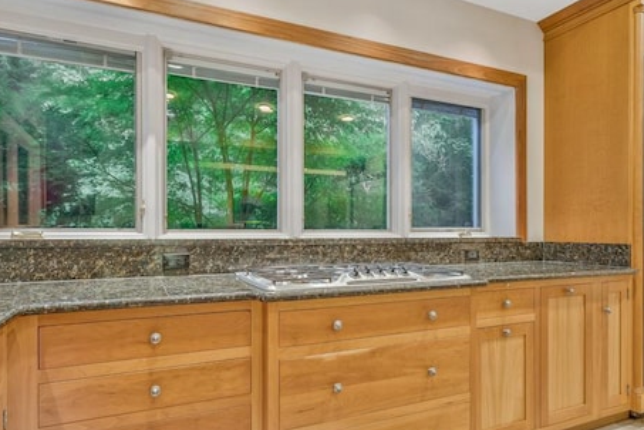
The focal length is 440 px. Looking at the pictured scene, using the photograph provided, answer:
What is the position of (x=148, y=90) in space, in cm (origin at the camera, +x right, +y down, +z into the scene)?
(-83, -60, 223)

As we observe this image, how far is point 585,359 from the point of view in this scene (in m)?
2.23

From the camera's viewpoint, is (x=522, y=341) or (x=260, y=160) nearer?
(x=522, y=341)

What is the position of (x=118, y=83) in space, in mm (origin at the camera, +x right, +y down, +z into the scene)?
(-974, -632, 2248)

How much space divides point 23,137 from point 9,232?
43cm

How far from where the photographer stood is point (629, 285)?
2342 millimetres

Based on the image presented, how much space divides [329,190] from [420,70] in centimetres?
91

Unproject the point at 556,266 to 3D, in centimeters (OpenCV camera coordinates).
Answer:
(141, 31, 252)

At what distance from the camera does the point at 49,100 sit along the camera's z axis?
2.14 meters

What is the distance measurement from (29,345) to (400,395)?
1311 mm

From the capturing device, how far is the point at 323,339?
167 centimetres

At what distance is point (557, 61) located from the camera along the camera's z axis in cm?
287

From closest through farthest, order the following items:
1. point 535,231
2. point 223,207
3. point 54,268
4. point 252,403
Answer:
point 252,403 < point 54,268 < point 223,207 < point 535,231

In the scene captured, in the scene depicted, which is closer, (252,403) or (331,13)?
(252,403)

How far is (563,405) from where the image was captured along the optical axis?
2.17 m

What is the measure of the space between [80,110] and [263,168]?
89 cm

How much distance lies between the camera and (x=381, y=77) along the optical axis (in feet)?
8.93

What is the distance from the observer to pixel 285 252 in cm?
233

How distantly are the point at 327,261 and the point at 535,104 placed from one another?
1.83m

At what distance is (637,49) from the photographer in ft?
7.84

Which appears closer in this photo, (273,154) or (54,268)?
(54,268)

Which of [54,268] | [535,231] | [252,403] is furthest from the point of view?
[535,231]

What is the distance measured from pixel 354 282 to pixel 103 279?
1109 mm
